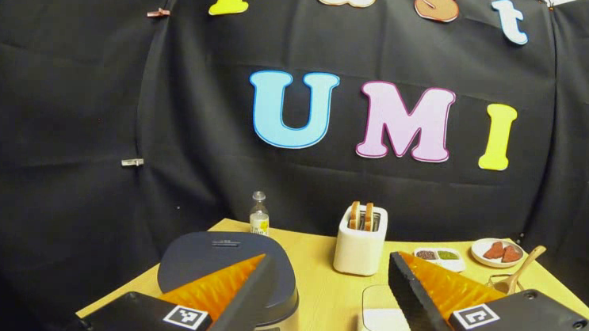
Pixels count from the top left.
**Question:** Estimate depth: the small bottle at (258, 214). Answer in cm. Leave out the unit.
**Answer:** 78.1

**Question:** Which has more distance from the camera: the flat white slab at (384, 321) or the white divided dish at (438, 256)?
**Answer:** white divided dish

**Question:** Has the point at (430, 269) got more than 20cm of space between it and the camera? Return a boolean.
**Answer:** false

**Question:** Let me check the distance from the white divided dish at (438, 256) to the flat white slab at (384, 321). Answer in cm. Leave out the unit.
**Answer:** 35.7

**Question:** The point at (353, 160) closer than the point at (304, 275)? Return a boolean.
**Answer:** false

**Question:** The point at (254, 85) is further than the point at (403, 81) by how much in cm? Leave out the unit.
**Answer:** 15.6

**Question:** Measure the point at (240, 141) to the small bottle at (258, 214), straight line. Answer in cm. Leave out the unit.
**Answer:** 34.0

